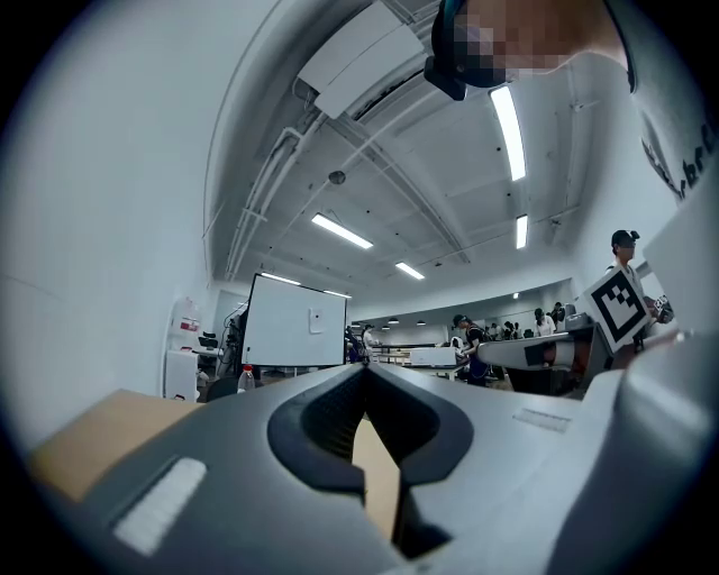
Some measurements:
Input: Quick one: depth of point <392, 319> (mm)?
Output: 5344 mm
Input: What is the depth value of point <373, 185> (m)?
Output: 2.567 m
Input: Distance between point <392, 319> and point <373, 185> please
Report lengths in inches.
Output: 157.7 in
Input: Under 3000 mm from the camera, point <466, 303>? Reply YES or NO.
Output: NO
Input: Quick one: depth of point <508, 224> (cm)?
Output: 285.8 cm
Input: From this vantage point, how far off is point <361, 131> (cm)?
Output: 152.0 cm
